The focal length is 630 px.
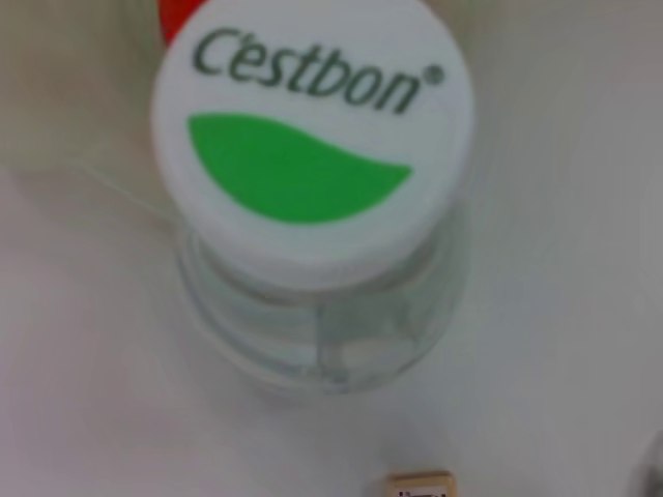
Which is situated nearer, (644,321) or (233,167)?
(233,167)

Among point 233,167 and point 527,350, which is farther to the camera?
point 527,350

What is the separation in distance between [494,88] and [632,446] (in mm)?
139

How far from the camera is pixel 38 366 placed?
0.233 m

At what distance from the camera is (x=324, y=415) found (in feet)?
0.741

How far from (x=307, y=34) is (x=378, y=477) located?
0.191m

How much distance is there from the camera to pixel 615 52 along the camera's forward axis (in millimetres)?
246

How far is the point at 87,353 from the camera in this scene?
233 millimetres

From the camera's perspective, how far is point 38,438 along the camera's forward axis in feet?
0.748

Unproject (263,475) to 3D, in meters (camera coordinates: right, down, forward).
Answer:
(-0.021, 0.079, 0.223)

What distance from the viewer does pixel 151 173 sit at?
0.797 feet

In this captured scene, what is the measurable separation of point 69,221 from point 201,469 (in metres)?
0.105

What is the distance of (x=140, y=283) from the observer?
0.778ft

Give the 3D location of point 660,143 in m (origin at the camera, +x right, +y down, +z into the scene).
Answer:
(0.126, -0.041, 0.238)

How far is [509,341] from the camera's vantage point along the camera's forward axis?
0.746 feet

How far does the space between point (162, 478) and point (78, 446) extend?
0.032 m

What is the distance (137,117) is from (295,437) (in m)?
0.136

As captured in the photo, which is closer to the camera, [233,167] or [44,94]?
[233,167]

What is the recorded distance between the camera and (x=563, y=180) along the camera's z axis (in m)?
0.237

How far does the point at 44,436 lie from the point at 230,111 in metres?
0.208

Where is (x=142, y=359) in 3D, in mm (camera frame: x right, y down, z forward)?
(-67, 40, 232)
